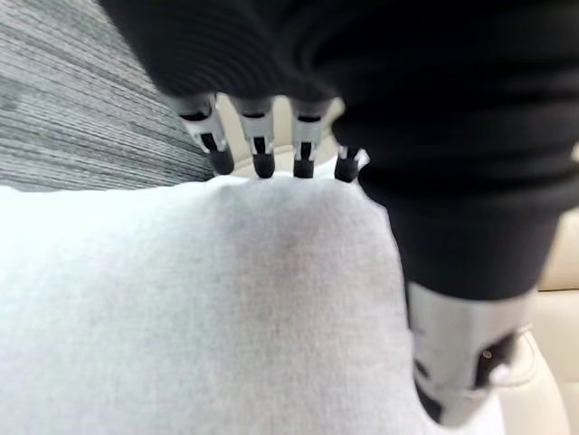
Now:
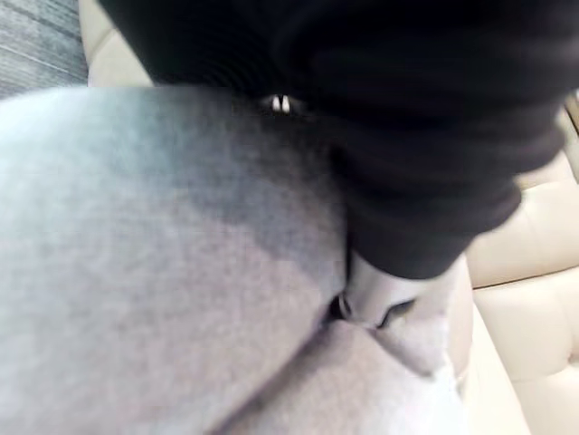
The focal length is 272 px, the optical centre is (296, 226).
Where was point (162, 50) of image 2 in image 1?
on the gripper
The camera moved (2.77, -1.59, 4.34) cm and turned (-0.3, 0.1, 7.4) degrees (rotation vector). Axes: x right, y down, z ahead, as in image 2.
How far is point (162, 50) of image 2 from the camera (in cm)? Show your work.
Match in image 1: it moves with the camera, so can't triangulate
Estimated depth: about 6.0 cm
